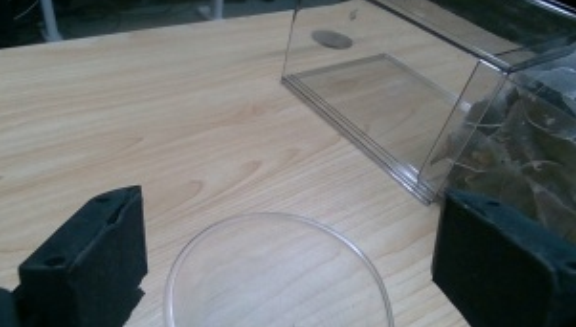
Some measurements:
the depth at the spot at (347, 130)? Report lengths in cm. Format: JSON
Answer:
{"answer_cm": 35.6}
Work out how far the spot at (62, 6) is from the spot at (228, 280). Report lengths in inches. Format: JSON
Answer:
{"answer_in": 81.2}
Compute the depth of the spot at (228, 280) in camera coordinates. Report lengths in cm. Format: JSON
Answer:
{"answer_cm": 16.4}
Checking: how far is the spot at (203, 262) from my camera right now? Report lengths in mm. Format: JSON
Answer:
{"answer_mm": 143}
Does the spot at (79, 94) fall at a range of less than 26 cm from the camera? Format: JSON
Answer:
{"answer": false}
